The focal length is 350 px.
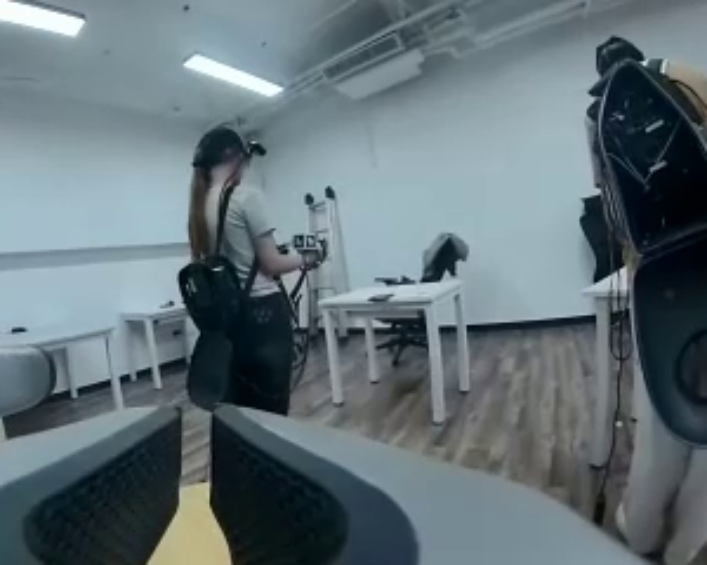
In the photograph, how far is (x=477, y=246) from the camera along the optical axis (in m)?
3.730

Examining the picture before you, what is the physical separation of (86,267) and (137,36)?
2246mm

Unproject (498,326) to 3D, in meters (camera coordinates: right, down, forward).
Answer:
(1.439, 0.431, 3.748)

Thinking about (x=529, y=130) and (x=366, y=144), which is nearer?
(x=529, y=130)

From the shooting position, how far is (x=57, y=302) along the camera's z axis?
2416mm

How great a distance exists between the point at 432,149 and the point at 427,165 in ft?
0.578

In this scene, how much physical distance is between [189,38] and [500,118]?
3052 mm

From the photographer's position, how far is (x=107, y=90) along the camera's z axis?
2.644 meters

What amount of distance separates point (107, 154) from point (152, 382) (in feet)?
7.805

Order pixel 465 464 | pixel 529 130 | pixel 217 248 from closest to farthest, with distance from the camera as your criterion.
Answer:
pixel 217 248, pixel 465 464, pixel 529 130

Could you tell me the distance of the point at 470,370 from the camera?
2849 millimetres

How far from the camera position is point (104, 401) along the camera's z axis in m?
2.454

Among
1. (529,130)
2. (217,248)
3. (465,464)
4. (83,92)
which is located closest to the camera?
(217,248)

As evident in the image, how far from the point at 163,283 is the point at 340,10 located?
322.1 centimetres

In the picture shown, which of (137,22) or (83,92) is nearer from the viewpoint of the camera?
(137,22)

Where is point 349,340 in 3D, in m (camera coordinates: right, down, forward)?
(-0.026, 0.642, 4.136)

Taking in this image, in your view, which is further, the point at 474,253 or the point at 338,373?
the point at 474,253

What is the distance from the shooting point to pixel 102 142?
2781mm

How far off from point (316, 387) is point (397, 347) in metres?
1.038

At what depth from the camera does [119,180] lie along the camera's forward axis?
295.2 cm

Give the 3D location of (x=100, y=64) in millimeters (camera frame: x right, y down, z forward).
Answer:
(-2188, -2070, 2352)

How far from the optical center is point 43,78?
2.032 metres

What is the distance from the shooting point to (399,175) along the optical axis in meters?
3.975
